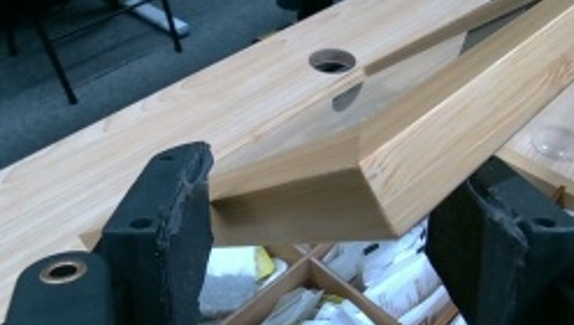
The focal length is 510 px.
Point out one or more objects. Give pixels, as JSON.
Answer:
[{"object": "clear round glass", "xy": [554, 142]}]

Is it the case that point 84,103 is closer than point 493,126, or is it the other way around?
point 493,126

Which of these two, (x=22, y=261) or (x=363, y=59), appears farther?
(x=363, y=59)

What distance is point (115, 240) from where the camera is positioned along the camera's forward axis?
7.6 cm

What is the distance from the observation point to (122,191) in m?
0.395

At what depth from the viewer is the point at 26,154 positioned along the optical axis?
4.769 feet

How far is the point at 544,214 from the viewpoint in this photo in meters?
0.079

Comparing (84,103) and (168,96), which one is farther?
(84,103)

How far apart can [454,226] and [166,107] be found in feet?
1.353

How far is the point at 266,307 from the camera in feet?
0.782

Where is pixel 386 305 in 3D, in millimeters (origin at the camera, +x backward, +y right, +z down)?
(-248, 50, 72)

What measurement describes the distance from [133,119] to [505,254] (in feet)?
1.404

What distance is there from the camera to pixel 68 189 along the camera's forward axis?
1.303 ft

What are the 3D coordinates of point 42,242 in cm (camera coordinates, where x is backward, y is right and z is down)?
(-35.7, -17.4, 5.8)

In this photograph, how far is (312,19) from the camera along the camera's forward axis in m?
0.609

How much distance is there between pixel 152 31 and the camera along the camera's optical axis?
1999 millimetres

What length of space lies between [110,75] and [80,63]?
0.144 meters

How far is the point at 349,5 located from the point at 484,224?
58.6cm
